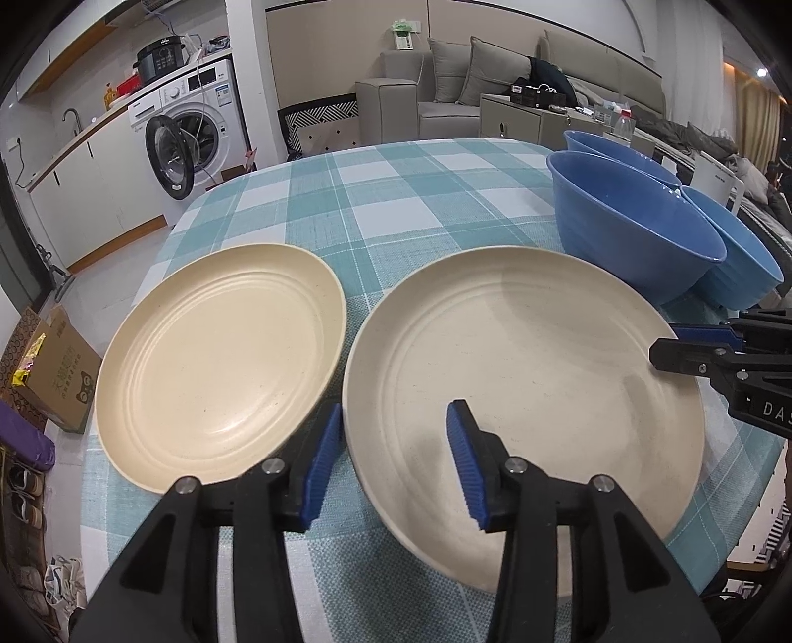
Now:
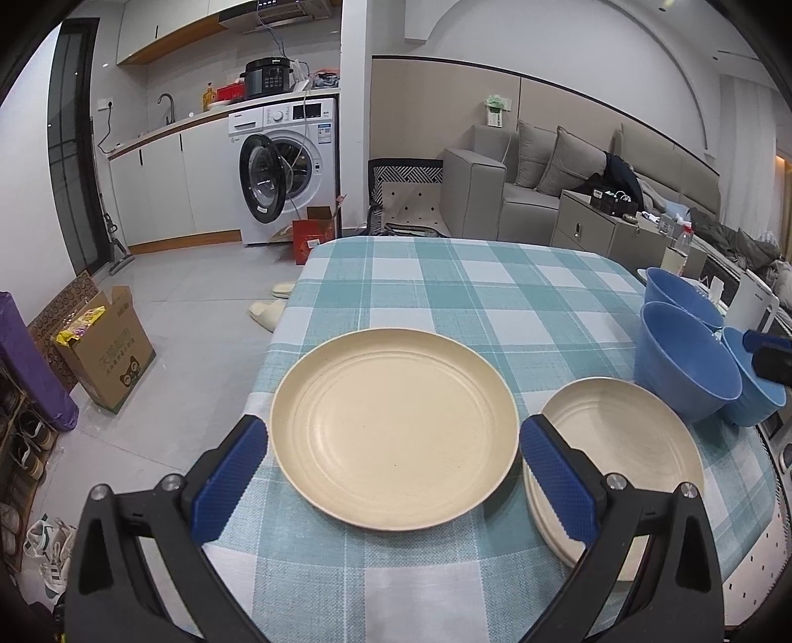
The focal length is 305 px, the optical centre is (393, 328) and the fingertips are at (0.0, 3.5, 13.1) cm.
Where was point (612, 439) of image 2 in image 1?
[530, 334]
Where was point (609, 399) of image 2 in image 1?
[518, 278]
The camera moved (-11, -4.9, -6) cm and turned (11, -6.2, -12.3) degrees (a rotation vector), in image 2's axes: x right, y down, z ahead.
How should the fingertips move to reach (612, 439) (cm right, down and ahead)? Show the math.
Same point in image 1: (530, 334)
Lens distortion: too large to triangulate
Estimated depth ~ 22.0 cm
Right of the camera ~ 20.8 cm
Down from the camera ~ 10.6 cm
From the fingertips = (right, down, depth) - fingertips = (20.8, 10.6, 22.0) - (0.0, 3.5, 13.1) = (20.8, 7.1, 8.9) cm
Is that point where the fingertips would close? no
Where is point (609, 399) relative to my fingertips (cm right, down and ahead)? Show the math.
Same point in image 1: (518, 278)
Lens distortion: too large to triangulate
Estimated depth ~ 24.3 cm
Right of the camera ~ 21.6 cm
Down from the camera ~ 7.2 cm
From the fingertips = (right, down, depth) - fingertips = (21.6, 7.2, 24.3) - (0.0, 3.5, 13.1) = (21.6, 3.7, 11.2) cm
Is that point where the fingertips would close? no
